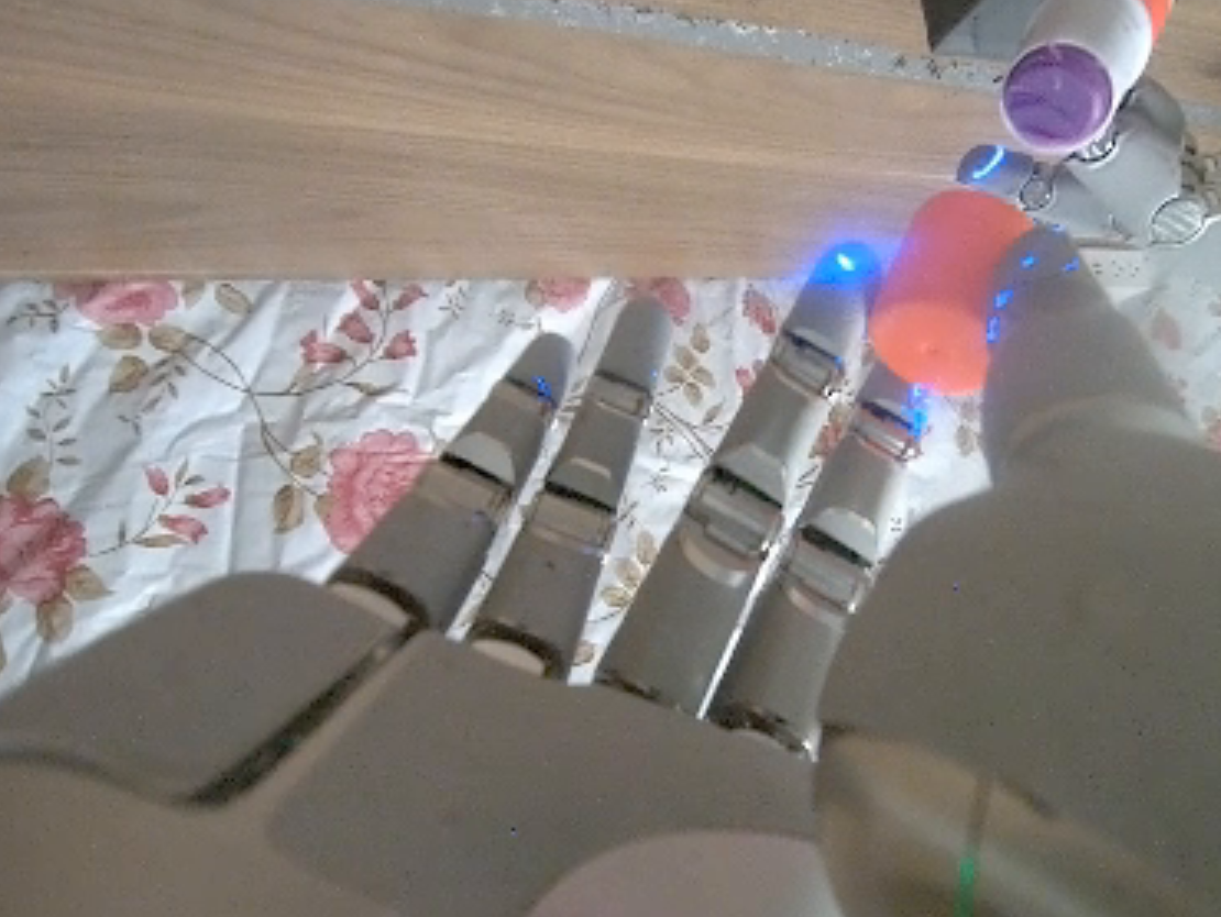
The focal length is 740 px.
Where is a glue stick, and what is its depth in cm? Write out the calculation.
Pixel: (1097, 21)
Edge pixels: (1044, 3), (1142, 64)
Size in pixels = √((1142 − 1044)² + (64 − 3)²) = 115 px
Physical size ≈ 2.5 cm
Distance from the camera = focal length × physical size ÷ size in pixels = 740 × 2.5 ÷ 115 = 16.1 cm
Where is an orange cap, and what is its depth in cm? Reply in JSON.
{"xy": [928, 318], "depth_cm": 12.9}
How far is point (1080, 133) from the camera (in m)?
0.17
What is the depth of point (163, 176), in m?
0.37
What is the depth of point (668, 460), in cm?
60.0
